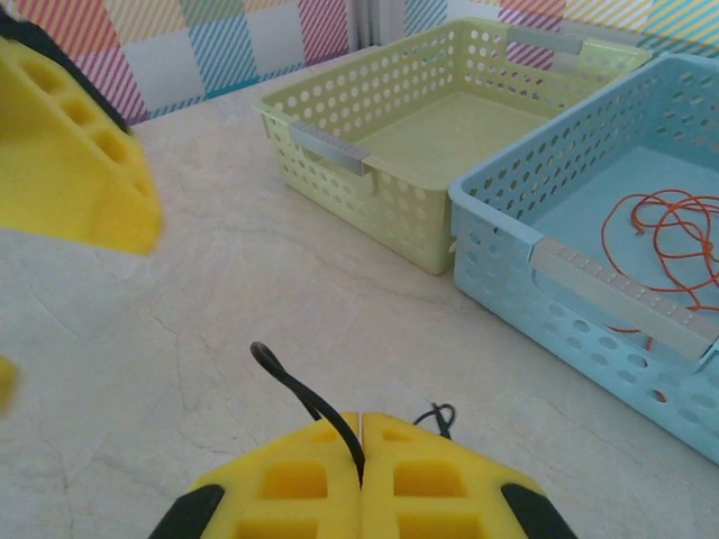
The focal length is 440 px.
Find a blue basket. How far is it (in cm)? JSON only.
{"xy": [530, 210], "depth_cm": 33.3}
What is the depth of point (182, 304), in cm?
31.8
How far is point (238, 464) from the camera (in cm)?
7.1
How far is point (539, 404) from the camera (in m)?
0.242
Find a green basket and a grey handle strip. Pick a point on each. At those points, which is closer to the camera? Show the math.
Green basket: pixel (373, 135), depth ≈ 47.1 cm
Grey handle strip: pixel (647, 311), depth ≈ 18.1 cm
Comparison: 18.1 < 47.1
Closer to the camera: grey handle strip
